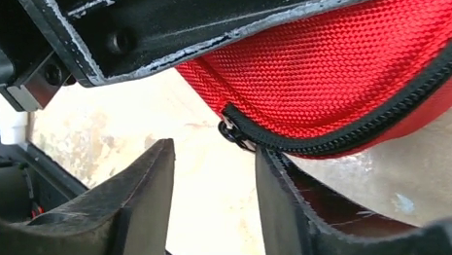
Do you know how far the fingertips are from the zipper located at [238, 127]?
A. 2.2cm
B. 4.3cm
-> A
